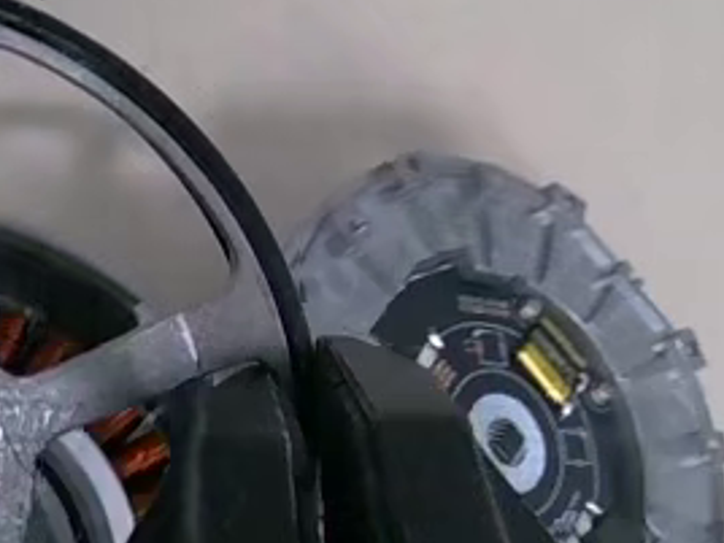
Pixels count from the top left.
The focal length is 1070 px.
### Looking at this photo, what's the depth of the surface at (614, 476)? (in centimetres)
about 17 cm

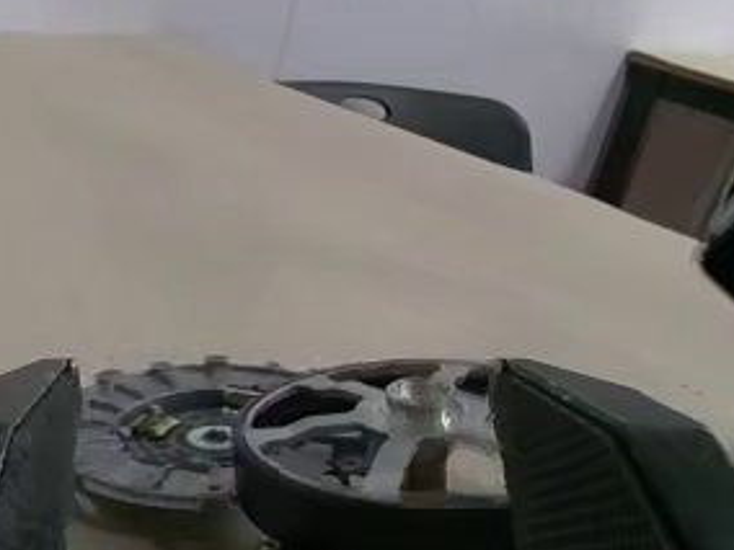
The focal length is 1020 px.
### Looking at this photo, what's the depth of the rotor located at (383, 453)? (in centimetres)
about 20 cm

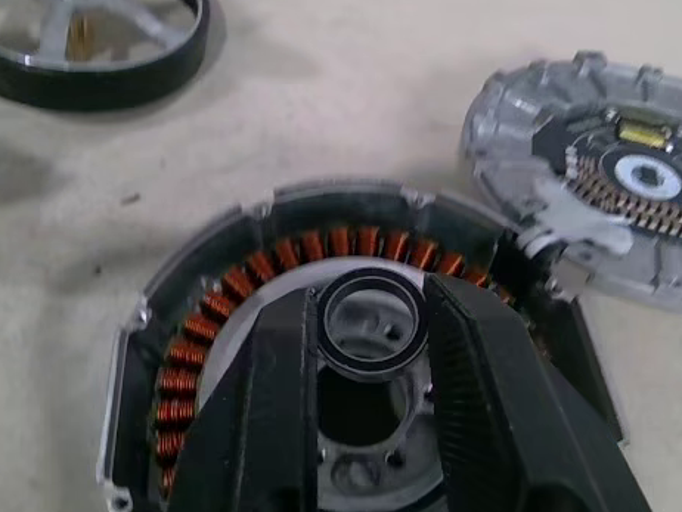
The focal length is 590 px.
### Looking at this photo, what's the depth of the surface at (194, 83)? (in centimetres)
about 16 cm

